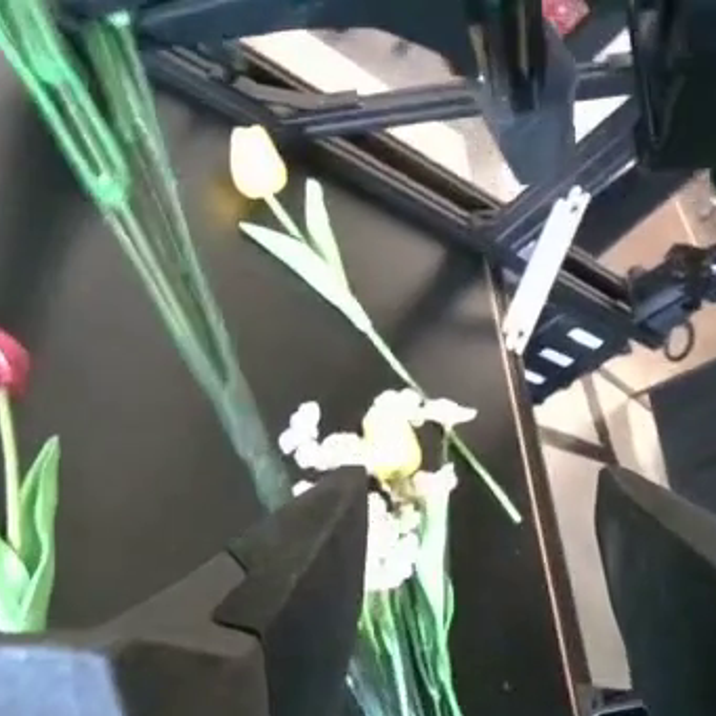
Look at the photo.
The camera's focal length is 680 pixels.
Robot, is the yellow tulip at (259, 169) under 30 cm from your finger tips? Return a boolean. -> false
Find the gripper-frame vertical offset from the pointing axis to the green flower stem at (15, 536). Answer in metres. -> down: 0.088 m
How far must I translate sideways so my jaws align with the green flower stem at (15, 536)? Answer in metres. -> left: 0.169 m
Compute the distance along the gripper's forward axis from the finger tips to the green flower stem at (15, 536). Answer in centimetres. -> 12.6 cm
